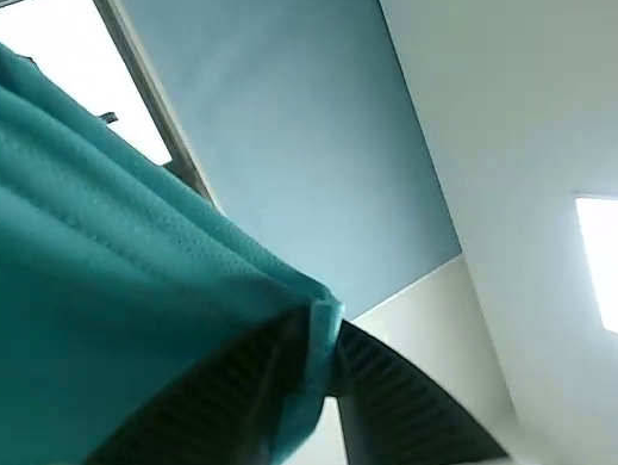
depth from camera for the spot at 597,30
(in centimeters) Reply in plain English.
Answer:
Measured from the camera, the spot at 597,30 is 135.5 cm away.
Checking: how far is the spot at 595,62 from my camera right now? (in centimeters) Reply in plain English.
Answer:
Seen from the camera, the spot at 595,62 lies at a depth of 140.0 cm.
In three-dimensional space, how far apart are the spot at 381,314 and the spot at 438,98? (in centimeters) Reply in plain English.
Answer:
A straight line from the spot at 381,314 to the spot at 438,98 would be 98.1 cm long.
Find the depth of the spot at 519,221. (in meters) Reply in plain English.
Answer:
Along the camera's viewing axis, the spot at 519,221 is 2.001 m out.
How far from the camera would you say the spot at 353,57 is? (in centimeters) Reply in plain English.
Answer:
Measured from the camera, the spot at 353,57 is 220.9 cm away.
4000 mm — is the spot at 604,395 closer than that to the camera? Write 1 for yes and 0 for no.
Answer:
1
